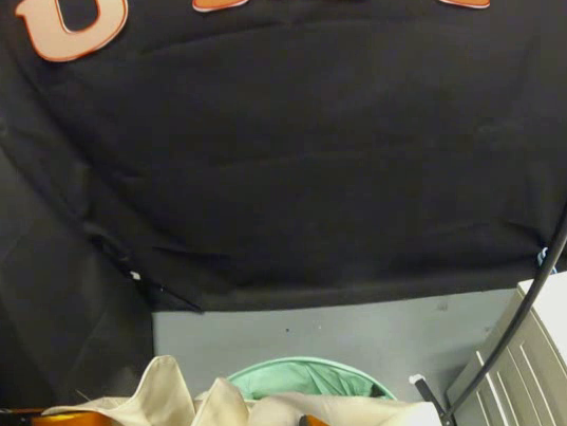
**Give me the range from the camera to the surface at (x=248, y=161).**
32.1 inches.

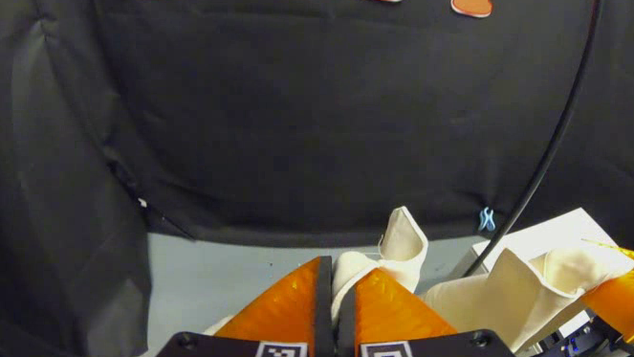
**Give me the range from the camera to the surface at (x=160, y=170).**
38.2 inches.

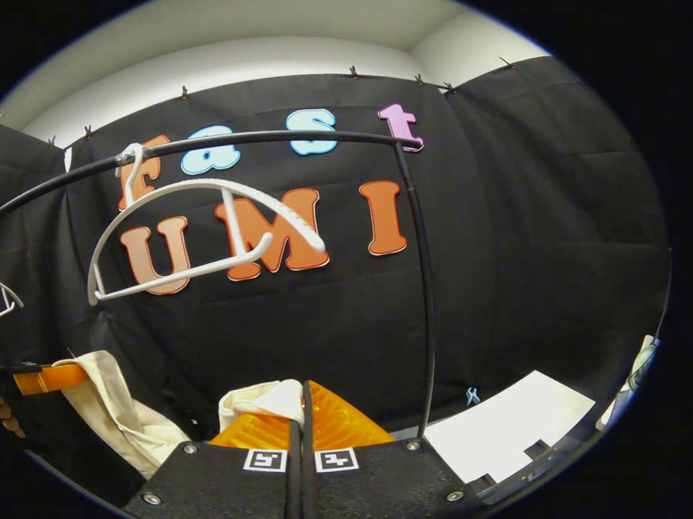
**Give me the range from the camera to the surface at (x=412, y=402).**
41.1 inches.

